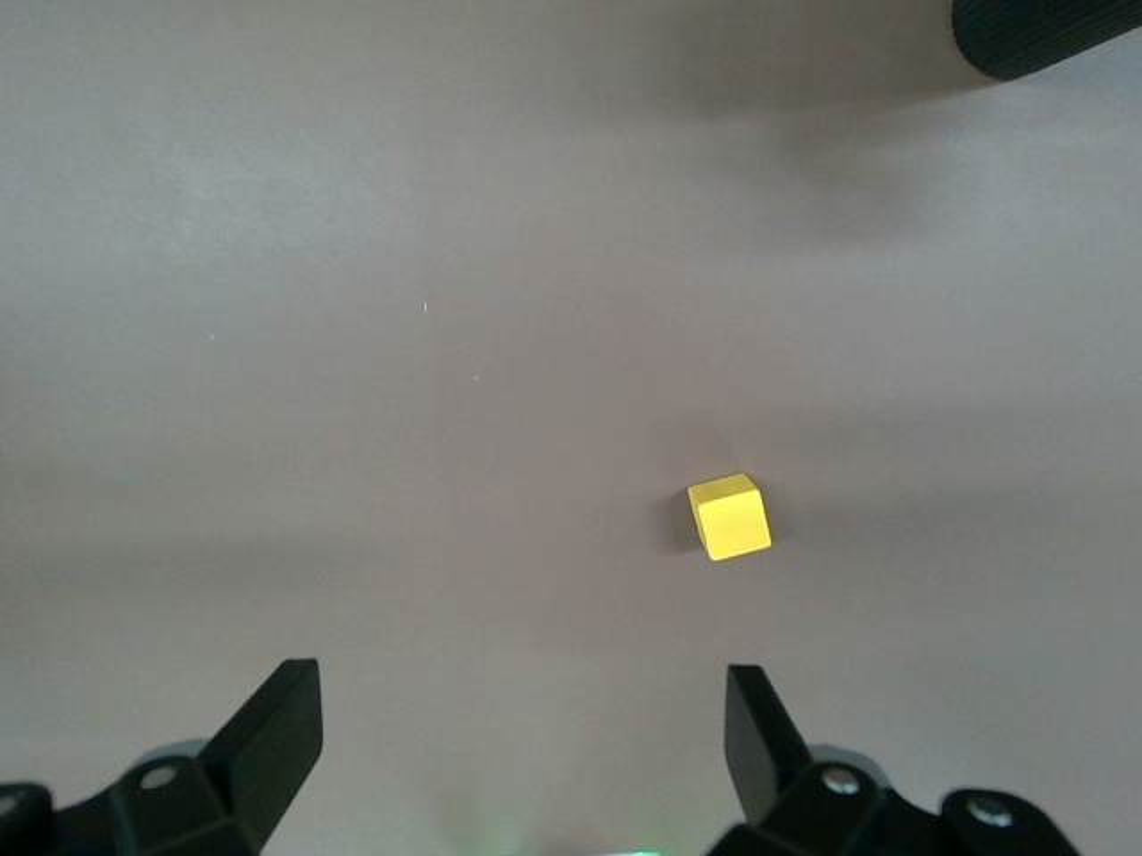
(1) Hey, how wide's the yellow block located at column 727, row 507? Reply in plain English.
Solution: To grasp the yellow block located at column 727, row 507, the gripper must open about 53 millimeters.
